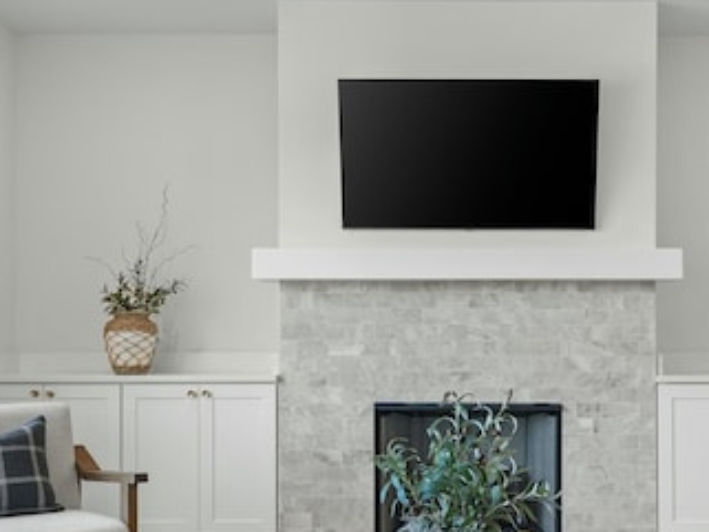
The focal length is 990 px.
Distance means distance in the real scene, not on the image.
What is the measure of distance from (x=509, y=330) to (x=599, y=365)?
0.48 meters

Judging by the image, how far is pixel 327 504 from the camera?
4.81 meters

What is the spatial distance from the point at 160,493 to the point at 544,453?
6.19 feet

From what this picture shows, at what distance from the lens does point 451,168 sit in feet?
16.0

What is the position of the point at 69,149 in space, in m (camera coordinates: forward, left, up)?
(5.68, 1.52, 0.62)

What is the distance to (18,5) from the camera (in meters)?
5.29

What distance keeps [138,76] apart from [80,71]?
31 cm

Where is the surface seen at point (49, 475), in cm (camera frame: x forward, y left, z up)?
(389, 114, -80)

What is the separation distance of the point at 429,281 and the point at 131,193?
1.80 meters

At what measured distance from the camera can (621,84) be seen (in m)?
4.87

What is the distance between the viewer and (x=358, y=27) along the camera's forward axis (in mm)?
5045

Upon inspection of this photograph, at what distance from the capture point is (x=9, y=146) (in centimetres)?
564

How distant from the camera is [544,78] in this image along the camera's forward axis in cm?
492

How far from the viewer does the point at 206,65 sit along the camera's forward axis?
18.5 ft

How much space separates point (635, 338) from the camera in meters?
4.74

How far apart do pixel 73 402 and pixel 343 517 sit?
142 centimetres

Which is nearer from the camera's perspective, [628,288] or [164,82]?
[628,288]

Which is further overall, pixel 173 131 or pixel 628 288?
pixel 173 131

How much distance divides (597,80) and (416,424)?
192 cm

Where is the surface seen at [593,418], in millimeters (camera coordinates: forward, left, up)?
(4725, -1163, -742)
